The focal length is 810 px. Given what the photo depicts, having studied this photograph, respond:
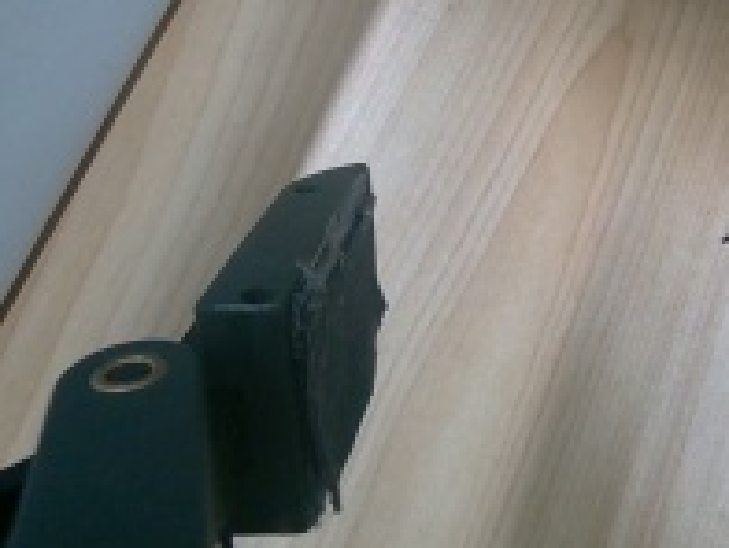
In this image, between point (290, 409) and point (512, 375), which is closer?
point (290, 409)

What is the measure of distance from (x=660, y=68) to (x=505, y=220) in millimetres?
49

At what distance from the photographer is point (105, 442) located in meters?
0.072

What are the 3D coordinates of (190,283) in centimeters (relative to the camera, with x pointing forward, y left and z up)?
(17.4, 3.4, -0.2)

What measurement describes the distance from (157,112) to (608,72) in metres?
0.100

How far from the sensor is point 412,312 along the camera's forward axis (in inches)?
6.42

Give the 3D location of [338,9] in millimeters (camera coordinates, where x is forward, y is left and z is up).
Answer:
(187, 5, 61)

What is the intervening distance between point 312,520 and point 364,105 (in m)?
0.109

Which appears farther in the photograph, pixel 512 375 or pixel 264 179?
pixel 264 179

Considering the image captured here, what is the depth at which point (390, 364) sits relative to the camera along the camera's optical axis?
161mm

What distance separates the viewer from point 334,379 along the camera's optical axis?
0.304 ft

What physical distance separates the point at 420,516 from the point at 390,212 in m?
0.061

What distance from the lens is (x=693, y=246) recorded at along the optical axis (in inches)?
6.09

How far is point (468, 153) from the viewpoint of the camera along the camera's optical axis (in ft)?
0.559

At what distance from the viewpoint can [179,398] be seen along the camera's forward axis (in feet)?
0.250

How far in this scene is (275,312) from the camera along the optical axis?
80mm

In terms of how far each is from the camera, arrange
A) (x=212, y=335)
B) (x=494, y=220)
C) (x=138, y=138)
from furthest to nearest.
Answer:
(x=138, y=138) → (x=494, y=220) → (x=212, y=335)

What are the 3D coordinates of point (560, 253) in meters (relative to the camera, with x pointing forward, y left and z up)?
(0.160, -0.040, 0.004)

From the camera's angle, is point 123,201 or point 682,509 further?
point 123,201

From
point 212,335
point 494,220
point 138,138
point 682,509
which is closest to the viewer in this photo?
point 212,335

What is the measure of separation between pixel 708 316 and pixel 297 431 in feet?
0.326

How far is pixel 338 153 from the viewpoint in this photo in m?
0.176

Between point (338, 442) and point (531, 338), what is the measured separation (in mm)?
72
